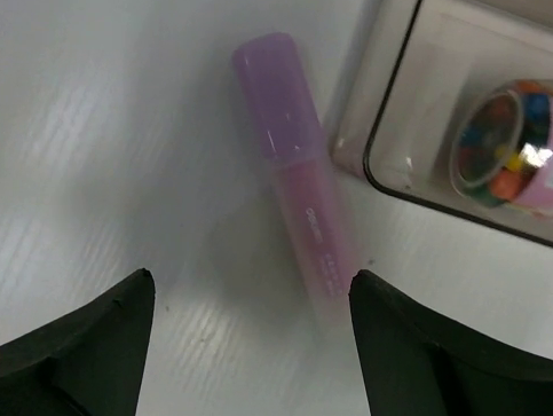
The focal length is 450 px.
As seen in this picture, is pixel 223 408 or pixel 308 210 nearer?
pixel 308 210

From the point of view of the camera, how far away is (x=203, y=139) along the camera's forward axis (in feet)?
0.571

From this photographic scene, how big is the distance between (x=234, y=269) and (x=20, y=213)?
8.8 cm

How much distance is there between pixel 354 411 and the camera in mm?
191

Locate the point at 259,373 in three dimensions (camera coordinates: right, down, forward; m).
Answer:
(-0.007, 0.069, 0.187)

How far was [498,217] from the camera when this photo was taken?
0.157 metres

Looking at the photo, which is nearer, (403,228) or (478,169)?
(478,169)

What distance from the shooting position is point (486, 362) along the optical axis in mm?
76

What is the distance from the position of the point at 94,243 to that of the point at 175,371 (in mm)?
63

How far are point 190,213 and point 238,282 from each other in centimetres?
3.4

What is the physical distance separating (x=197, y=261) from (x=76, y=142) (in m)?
0.066

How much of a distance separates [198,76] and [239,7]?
29mm

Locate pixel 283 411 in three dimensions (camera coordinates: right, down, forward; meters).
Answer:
(0.003, 0.087, 0.190)

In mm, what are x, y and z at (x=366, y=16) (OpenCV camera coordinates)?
(34, -72, 171)

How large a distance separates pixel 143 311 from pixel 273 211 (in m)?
0.066

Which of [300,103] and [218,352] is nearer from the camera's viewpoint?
[300,103]

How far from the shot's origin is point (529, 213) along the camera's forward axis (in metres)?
0.147

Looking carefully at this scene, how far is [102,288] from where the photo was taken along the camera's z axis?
0.179 meters

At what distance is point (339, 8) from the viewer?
17.1 centimetres

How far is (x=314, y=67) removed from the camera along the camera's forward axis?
173 mm

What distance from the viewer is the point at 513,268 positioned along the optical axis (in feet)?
0.613
